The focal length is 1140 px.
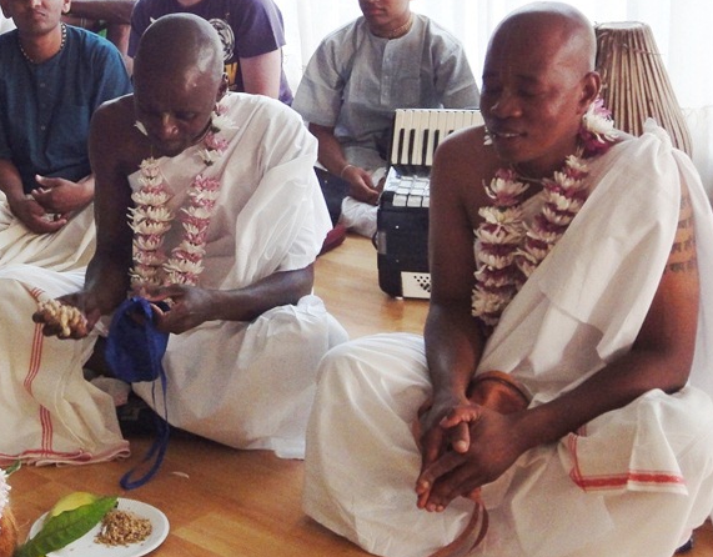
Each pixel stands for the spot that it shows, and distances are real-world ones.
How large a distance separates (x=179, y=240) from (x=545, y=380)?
1.16 m

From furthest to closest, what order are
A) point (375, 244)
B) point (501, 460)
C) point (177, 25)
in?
point (375, 244) → point (177, 25) → point (501, 460)

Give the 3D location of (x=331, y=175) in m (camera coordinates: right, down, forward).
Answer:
(-0.11, -0.46, 5.16)

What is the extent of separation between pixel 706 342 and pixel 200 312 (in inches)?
47.4

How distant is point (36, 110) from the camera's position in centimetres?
461

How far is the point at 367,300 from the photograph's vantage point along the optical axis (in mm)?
4304

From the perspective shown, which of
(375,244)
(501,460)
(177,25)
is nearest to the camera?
(501,460)

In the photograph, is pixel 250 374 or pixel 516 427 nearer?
pixel 516 427

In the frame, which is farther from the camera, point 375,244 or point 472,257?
point 375,244

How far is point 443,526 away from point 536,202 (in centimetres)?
74

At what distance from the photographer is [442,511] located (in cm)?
242

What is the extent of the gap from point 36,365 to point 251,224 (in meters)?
0.66

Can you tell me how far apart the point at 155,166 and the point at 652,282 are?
4.54ft

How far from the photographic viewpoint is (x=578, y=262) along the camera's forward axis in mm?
2355

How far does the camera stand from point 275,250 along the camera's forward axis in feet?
9.89

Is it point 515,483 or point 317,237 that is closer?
point 515,483

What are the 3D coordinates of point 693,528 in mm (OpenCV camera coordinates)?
(726, 539, 2460)

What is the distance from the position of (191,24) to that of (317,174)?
7.70ft

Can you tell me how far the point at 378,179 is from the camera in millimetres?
5026

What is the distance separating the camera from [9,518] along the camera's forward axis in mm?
2128

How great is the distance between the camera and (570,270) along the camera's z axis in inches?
93.0

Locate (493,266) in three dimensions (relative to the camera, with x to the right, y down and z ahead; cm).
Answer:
(31, -3, 259)

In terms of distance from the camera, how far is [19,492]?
2818 millimetres
